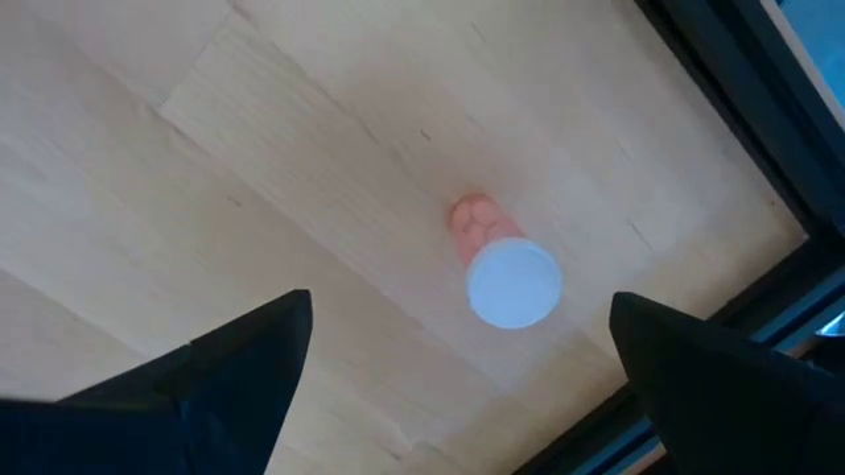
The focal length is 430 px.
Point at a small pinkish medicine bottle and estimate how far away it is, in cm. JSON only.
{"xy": [515, 276], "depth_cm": 11.9}
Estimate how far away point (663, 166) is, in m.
0.172
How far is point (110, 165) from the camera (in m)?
0.159
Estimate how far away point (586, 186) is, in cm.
17.3
